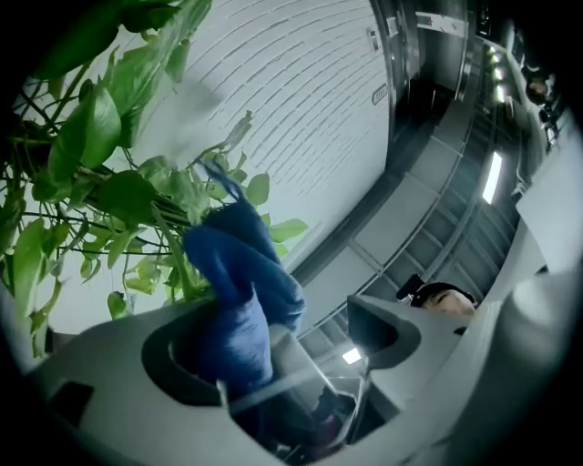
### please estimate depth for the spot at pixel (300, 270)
Approximately 248.1 centimeters.

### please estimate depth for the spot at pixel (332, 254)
Approximately 224.6 centimeters.

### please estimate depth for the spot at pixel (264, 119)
Approximately 56.5 centimeters.

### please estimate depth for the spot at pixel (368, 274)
Approximately 161.6 centimeters.

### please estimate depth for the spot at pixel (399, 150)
Approximately 177.8 centimeters.

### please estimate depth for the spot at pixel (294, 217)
Approximately 129.8 centimeters.

